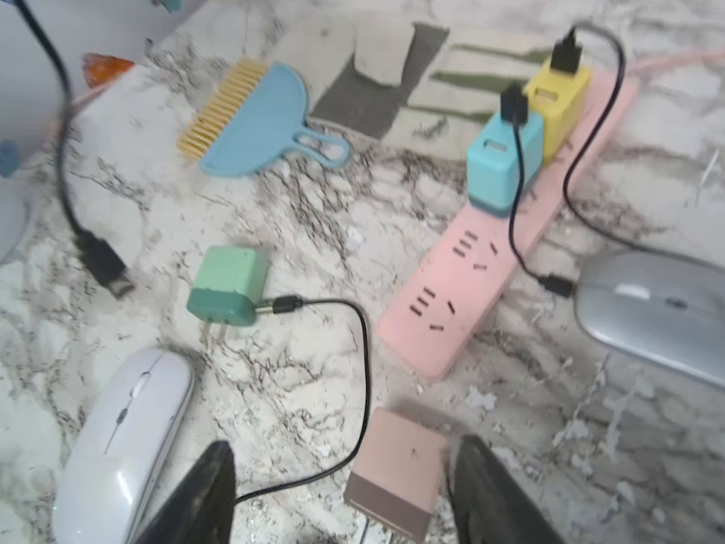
### In this image, how far are the gripper's fingertips from the pink charger?
I'd put it at 12.3 cm.

### In this image, how far are the gripper's fingertips from the pink strip?
I'd put it at 15.1 cm.

